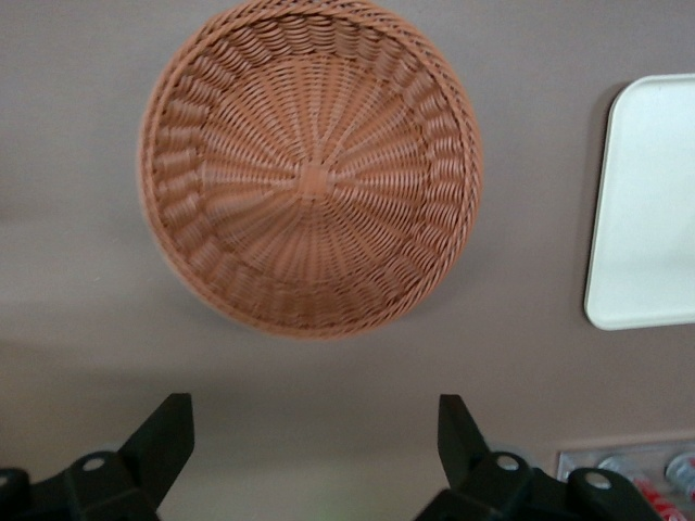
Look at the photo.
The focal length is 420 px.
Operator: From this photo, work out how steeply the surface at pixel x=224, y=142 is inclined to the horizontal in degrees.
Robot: 6°
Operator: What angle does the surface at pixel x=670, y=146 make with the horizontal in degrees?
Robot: 0°
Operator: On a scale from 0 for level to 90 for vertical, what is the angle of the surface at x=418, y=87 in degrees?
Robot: 62°
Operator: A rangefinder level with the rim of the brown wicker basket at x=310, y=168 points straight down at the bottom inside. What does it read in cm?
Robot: 4.6 centimetres
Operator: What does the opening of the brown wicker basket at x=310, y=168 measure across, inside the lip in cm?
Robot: 27.6 centimetres
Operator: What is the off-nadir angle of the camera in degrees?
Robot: 18°
